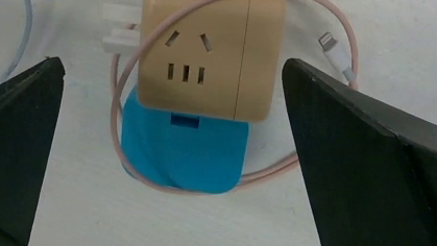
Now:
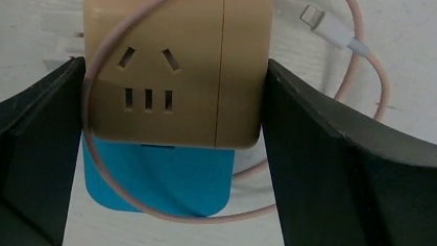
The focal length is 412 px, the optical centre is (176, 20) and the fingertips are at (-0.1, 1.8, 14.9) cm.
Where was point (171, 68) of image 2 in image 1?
[205, 50]
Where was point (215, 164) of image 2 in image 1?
[228, 140]
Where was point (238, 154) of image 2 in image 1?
[252, 131]
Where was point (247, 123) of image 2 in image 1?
[261, 100]
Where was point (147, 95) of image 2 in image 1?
[185, 70]
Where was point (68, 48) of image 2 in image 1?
[120, 35]
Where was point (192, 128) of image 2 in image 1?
[217, 101]
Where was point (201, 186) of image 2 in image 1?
[214, 162]
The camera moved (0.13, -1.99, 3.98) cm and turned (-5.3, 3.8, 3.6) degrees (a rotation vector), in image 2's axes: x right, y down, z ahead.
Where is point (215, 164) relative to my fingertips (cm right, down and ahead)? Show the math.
Same point in image 1: (228, 140)
Lens distortion: small
Corrected for the turn = (228, 140) rotated by (5.3, -3.8, -3.6) degrees = (206, 96)
Shift in y = 96 - 164 = -68 px
Pixels from centre = 96 - 20 = 76 px
Depth = (focal length * move down - pixels from centre * move ahead) / shift = (412 * (-1.99) - 76 * 3.98) / (-68) = (-819.88 - 302.48) / (-68) = -1122.36 / (-68) = 16.5 cm
Right of the camera = (x - centre x) * depth / focal length = (215 - 176) * 16.5 / 412 = 1.6 cm
Down from the camera = (y - centre y) * depth / focal length = (164 - 20) * 16.5 / 412 = 5.8 cm
From the fingertips = (right, down, depth) - fingertips = (1.6, 5.8, 16.5) - (-0.1, 1.8, 14.9) = (1.7, 4.0, 1.6) cm
If I closed now, would that point be between the fingertips? no
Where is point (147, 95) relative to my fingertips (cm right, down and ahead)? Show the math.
Same point in image 1: (185, 70)
Lens distortion: small
Corrected for the turn = (185, 70) rotated by (5.3, -3.8, -3.6) degrees = (160, 32)
Shift in y = 32 - 95 = -63 px
Pixels from centre = 32 - 20 = 12 px
Depth = (focal length * move down - pixels from centre * move ahead) / shift = (412 * (-1.99) - 12 * 3.98) / (-63) = (-819.88 - 47.76) / (-63) = -867.64 / (-63) = 13.8 cm
Right of the camera = (x - centre x) * depth / focal length = (147 - 176) * 13.8 / 412 = -1.0 cm
Down from the camera = (y - centre y) * depth / focal length = (95 - 20) * 13.8 / 412 = 2.5 cm
From the fingertips = (right, down, depth) - fingertips = (-1.0, 2.5, 13.8) - (-0.1, 1.8, 14.9) = (-0.9, 0.7, -1.1) cm
If I closed now, would that point be between the fingertips? yes
